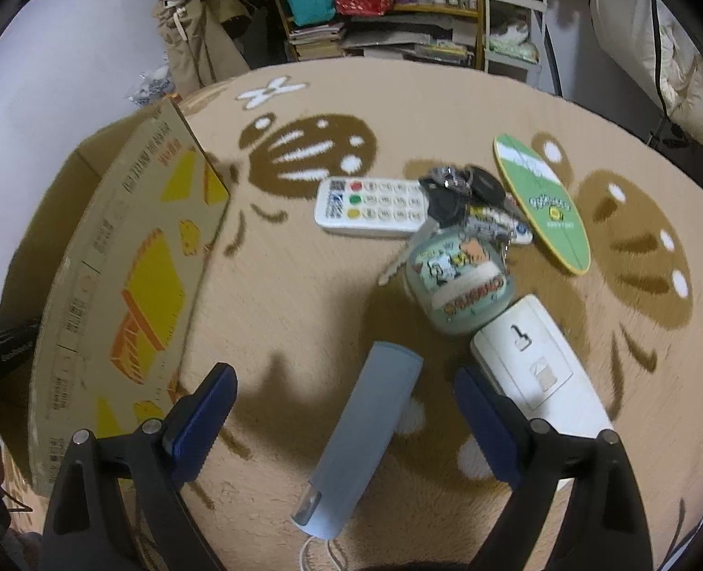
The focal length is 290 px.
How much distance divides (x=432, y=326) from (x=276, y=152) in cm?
19.8

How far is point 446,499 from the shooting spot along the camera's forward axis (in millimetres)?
112

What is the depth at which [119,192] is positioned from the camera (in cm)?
10.5

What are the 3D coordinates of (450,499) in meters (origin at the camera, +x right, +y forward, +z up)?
(0.053, 0.112, -0.112)

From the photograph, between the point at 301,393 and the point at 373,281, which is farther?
the point at 373,281

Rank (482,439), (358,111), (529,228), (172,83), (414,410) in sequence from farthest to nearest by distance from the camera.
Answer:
(172,83) → (358,111) → (529,228) → (414,410) → (482,439)

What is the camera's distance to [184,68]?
69.1 cm

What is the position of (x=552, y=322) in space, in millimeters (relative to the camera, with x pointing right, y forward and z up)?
(111, 128, -20)

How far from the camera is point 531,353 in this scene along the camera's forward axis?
125 millimetres

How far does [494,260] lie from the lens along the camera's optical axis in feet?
0.463

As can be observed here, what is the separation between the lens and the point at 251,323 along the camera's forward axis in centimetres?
17.1

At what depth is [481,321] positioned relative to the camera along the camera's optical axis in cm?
13.3

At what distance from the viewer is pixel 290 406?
14.6 centimetres

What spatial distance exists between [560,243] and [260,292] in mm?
198

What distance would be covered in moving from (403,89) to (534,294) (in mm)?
258

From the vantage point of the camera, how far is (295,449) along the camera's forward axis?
13.5cm

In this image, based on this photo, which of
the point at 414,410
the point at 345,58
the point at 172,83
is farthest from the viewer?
the point at 172,83

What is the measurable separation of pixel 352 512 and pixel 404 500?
2.8 centimetres

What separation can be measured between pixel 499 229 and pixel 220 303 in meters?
0.185

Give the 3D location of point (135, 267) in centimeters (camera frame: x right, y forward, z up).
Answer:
(-11.9, 12.5, 1.0)

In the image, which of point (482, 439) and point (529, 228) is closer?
point (482, 439)

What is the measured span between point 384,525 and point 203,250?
0.216 meters

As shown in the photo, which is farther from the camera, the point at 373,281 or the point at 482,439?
the point at 373,281
